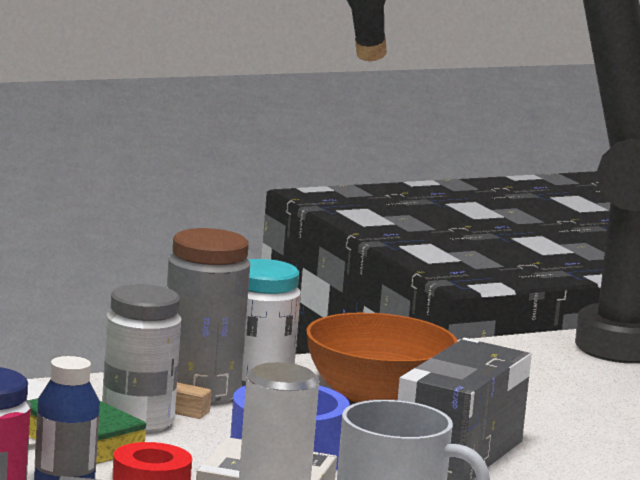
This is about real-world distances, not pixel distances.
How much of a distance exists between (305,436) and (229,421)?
293 millimetres

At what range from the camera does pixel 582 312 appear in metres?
2.334

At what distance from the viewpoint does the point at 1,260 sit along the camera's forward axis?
513.8cm

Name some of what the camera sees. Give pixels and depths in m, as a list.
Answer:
- block (192, 401): 2.067 m

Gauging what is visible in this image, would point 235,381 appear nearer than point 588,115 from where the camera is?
Yes

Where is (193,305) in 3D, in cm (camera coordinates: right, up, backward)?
(-10.7, -5.5, -207.4)

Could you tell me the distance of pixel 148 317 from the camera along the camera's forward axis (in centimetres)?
199.4

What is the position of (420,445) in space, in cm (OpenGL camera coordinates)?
(7.5, -15.3, -182.8)

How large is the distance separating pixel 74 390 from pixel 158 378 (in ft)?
0.492

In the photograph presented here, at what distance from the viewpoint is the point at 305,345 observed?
335.0 centimetres

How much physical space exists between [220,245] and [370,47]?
401mm

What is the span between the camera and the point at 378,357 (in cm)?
220.5

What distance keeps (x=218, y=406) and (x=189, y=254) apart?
137 millimetres

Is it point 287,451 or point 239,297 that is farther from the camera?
point 239,297

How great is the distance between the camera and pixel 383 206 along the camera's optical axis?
11.100 feet

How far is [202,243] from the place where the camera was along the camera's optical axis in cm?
207.4

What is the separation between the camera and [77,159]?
236.27 inches

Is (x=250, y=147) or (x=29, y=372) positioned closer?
(x=29, y=372)
